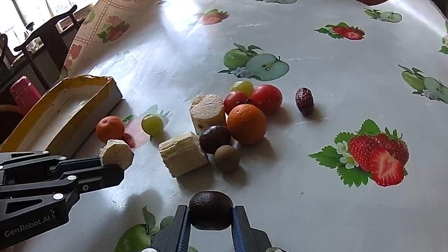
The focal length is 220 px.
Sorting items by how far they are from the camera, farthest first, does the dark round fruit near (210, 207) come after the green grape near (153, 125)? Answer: Yes
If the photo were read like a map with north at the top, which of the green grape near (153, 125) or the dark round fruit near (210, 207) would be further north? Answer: The green grape
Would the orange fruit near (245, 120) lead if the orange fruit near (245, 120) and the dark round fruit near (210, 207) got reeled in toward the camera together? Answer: No
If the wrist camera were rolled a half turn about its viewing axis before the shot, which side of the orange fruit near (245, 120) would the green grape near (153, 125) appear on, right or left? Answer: Right
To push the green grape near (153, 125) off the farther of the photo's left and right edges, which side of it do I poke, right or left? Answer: Left
